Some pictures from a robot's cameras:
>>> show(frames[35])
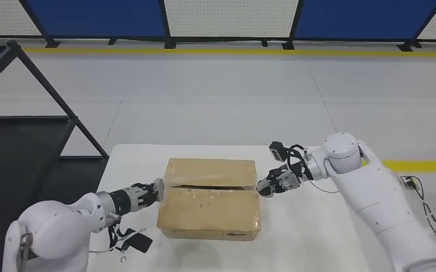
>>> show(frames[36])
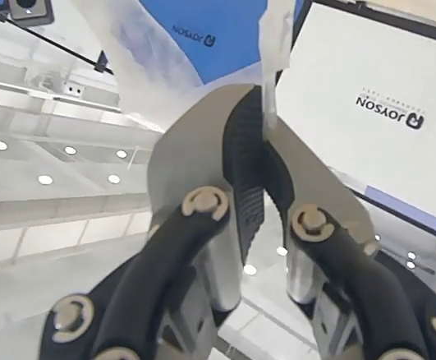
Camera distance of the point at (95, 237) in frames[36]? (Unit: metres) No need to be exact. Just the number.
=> 7.1
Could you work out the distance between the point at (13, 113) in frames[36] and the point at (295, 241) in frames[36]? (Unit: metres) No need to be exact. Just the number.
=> 7.7
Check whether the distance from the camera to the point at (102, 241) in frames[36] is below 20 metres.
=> Yes.
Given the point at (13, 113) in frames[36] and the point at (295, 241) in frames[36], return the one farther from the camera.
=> point at (13, 113) in frames[36]
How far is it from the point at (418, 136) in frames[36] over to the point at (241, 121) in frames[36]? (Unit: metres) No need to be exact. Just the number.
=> 2.2
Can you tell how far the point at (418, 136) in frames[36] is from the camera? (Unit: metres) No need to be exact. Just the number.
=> 2.1
